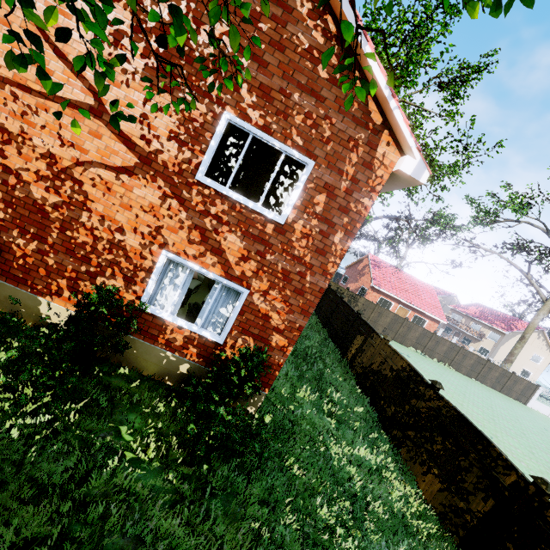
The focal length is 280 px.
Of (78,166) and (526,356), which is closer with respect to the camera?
(78,166)

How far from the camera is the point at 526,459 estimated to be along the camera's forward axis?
1355cm

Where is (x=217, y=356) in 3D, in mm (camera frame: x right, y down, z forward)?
(-1265, 1797, 6086)

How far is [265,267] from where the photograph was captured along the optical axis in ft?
19.6

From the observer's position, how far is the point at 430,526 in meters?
5.88

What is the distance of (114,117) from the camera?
8.10 feet

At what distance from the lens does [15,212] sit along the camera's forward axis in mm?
5473

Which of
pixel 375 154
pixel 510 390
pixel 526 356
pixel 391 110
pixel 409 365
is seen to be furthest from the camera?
pixel 526 356

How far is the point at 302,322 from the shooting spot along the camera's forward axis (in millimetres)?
6281

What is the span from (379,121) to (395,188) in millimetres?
1673

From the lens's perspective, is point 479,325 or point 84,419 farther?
point 479,325

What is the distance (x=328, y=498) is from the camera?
17.4ft

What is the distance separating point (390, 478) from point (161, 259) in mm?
7705

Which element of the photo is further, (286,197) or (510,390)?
(510,390)

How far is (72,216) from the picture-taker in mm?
5547

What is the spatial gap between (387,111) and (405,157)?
3.16 ft

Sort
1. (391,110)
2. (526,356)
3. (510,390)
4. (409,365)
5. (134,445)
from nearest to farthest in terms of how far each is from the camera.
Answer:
1. (134,445)
2. (391,110)
3. (409,365)
4. (510,390)
5. (526,356)

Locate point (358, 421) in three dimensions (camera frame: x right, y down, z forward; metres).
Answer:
(2.61, 4.56, 8.55)

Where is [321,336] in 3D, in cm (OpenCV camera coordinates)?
(268, 351, 1573)

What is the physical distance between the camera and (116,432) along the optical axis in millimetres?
4734

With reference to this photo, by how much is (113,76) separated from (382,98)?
4869 mm

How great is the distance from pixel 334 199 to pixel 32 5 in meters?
4.89

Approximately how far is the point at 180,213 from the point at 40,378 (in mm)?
3693
